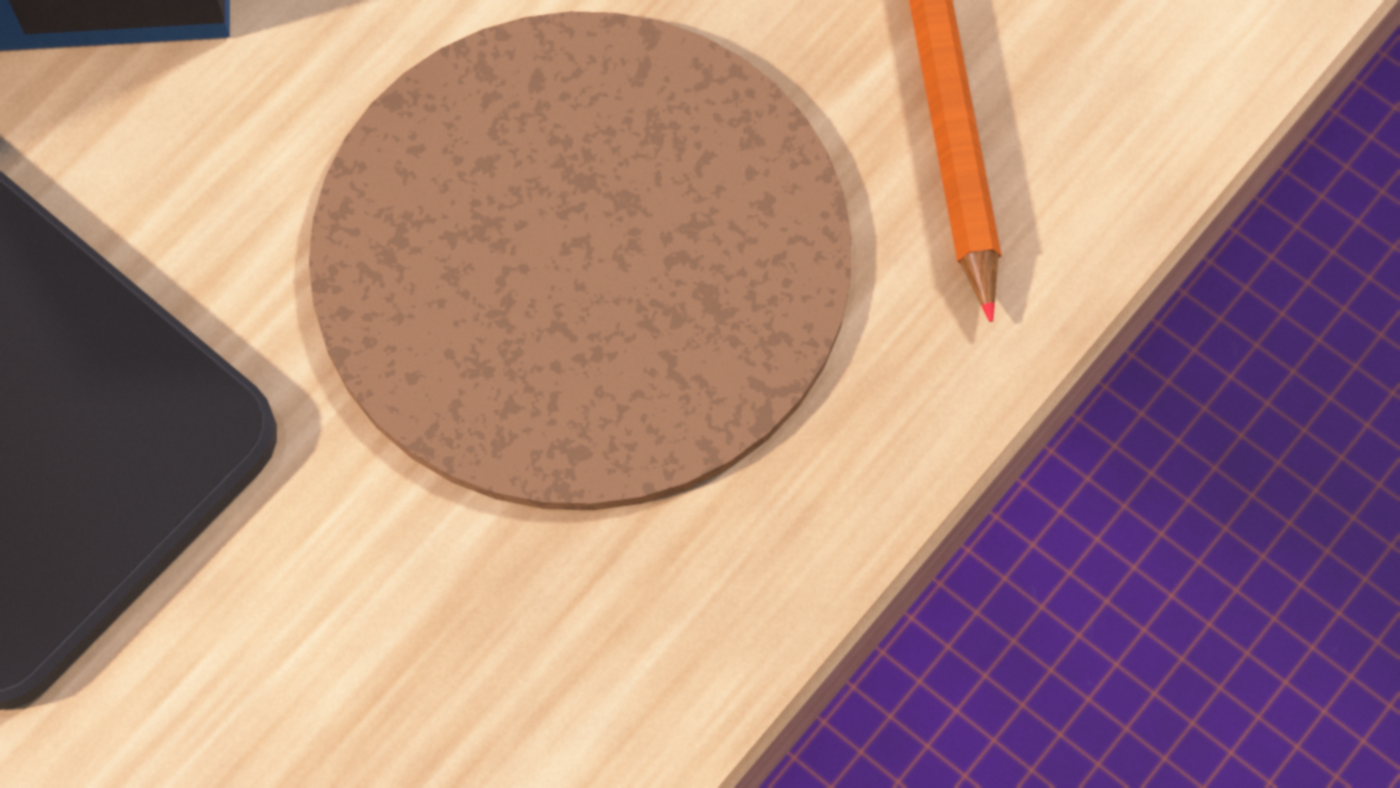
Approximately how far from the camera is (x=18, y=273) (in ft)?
1.62

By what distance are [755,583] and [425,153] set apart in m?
0.11

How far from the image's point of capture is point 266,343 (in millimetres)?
497

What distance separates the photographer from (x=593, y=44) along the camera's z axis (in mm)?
517

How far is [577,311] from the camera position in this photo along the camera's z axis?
495mm

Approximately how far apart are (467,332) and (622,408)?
0.110 feet

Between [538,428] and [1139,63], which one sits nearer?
[538,428]

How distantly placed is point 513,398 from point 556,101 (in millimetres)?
64

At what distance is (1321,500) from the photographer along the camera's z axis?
4.539 feet

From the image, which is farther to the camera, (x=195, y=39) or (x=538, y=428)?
(x=195, y=39)

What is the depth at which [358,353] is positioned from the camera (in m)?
0.49

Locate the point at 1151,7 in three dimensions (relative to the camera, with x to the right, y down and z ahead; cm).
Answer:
(9.1, -7.8, 52.5)

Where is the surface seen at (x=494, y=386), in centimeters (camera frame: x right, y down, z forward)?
(-3.9, -0.1, 49.0)

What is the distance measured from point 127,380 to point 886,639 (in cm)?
90.2

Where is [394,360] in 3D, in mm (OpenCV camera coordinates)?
(-58, -6, 491)

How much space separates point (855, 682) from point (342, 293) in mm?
878

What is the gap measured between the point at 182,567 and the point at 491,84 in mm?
113

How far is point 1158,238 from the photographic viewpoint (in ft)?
1.66

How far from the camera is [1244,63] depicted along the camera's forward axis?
52.1cm

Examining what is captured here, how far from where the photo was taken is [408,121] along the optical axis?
1.675 ft
